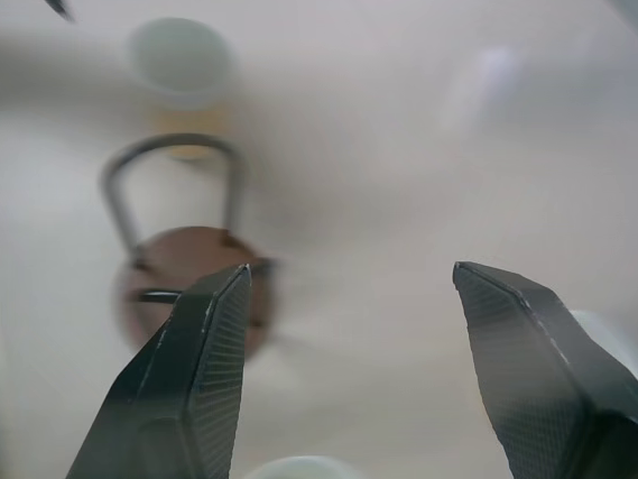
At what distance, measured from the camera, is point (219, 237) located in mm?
322

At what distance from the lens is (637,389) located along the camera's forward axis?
2.43 inches

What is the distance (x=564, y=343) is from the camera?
0.219ft

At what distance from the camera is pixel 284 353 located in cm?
30.1

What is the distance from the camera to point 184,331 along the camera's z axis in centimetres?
7.0

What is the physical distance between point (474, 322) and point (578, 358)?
1.12 inches

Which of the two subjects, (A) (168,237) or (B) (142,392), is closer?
(B) (142,392)

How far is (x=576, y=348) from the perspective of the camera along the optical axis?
6.7 cm

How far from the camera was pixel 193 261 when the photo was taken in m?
0.309

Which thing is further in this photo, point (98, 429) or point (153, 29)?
point (153, 29)

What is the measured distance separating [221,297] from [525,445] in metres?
0.056

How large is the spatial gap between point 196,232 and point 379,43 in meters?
0.290

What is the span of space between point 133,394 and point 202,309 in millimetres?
18

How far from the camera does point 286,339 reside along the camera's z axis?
30.5 centimetres

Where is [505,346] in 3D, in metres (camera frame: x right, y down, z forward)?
(0.033, 0.019, 0.079)

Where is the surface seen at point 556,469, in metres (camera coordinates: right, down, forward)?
(0.035, 0.033, 0.064)

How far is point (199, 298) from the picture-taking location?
0.256 feet

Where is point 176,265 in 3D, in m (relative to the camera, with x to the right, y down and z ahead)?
(-0.099, 0.018, 0.305)
